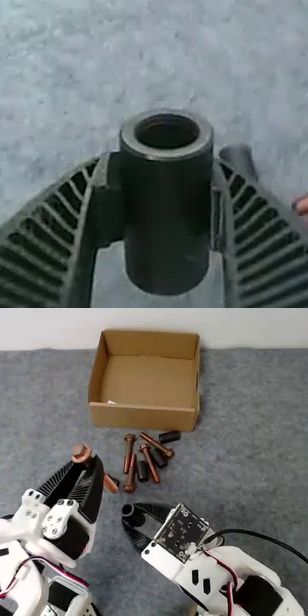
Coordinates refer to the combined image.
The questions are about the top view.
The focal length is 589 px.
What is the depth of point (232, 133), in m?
0.345
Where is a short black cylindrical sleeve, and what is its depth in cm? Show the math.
Pixel: (167, 214)
Edge pixels: (163, 110), (163, 295)
Size in the image = 295 - 110 = 185 px
Actual size ≈ 4.2 cm
Depth = focal length * actual size / size in the image = 589 * 4.2 / 185 = 13.4 cm
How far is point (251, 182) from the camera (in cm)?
11.9
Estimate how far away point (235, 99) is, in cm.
36.2
